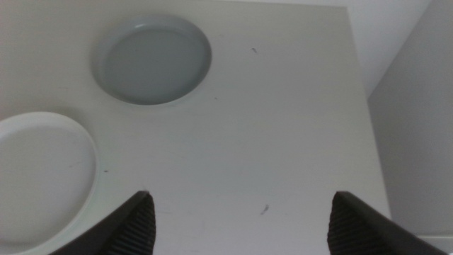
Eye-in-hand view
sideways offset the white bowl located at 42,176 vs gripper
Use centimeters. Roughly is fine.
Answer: left 25
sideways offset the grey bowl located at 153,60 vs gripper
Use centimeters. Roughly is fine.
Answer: left 13
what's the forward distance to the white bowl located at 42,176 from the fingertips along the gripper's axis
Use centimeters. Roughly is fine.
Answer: 27
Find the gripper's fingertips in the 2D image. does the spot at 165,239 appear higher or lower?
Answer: lower
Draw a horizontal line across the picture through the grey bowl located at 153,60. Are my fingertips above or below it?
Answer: below
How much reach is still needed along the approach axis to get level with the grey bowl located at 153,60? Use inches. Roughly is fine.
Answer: 17
